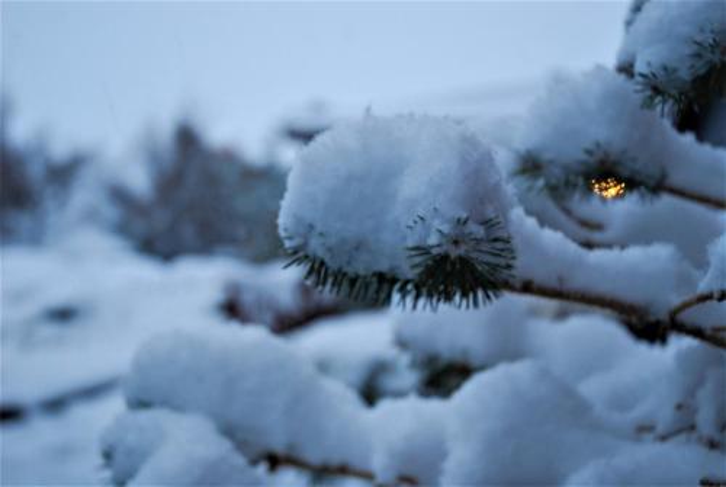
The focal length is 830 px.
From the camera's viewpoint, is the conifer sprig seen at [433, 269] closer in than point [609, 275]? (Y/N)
Y
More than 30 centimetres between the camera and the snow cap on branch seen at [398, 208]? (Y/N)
Y
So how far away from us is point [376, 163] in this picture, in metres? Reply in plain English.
In this image, the depth of point [376, 163] is roughly 0.469 metres.
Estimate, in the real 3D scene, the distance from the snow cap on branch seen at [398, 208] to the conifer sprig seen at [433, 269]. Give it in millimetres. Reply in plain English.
Going straight from the snow cap on branch seen at [398, 208] to the conifer sprig seen at [433, 269] covers 40 millimetres.
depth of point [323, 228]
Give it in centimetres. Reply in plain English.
From the viewpoint of this photo, point [323, 228] is 46.2 centimetres away.
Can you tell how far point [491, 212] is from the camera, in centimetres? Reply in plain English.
Along the camera's viewing axis, point [491, 212] is 45.4 centimetres out.
